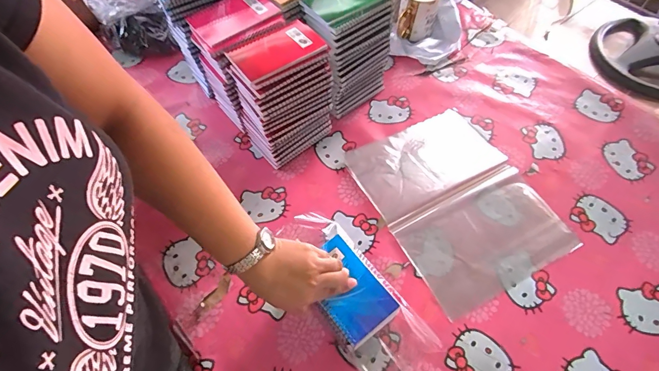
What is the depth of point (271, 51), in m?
0.56
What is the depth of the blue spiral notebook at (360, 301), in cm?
50.8
